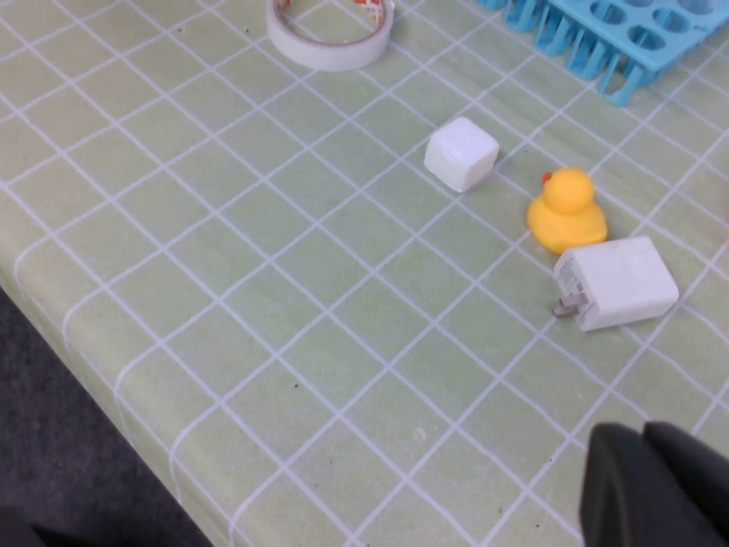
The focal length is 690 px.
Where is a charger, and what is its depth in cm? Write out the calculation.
Position in the image: (614, 283)
Opposite edges: (605, 243), (621, 324)
Span in pixels = √((621 - 605)² + (324 - 243)²) = 83 px
Real span ≈ 4.9 cm
Depth = focal length × real span / span in pixels = 690 × 4.9 / 83 = 40.7 cm
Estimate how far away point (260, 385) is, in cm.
38.0
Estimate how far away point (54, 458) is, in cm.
110.5
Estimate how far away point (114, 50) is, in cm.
50.3
